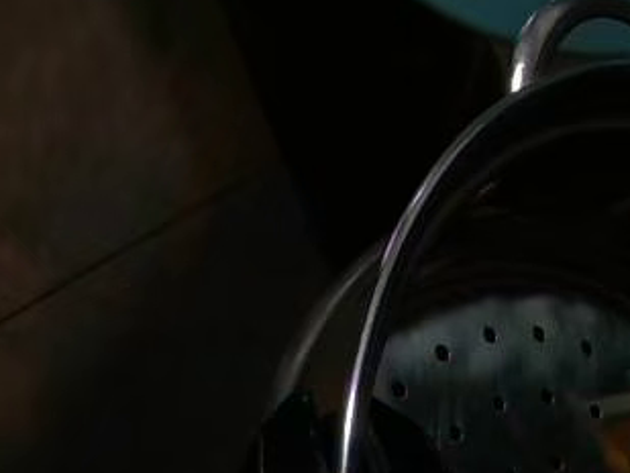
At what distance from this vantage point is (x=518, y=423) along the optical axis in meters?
0.197

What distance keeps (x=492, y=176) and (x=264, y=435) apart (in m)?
0.082

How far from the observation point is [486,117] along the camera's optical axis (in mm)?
131

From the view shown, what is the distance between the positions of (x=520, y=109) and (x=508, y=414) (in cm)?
8.4

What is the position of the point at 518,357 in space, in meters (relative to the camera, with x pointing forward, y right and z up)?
(0.201, 0.049, -0.029)

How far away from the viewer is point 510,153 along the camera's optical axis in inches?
6.10

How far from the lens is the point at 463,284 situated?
195 mm

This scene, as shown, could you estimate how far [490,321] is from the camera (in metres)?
0.198

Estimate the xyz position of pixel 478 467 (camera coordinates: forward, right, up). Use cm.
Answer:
(18.7, 3.7, -5.3)

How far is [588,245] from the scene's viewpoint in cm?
20.5

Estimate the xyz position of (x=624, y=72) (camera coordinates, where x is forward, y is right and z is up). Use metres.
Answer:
(0.156, 0.056, 0.029)

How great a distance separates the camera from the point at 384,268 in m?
0.105

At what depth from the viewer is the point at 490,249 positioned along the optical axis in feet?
0.643

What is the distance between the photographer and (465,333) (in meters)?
0.194
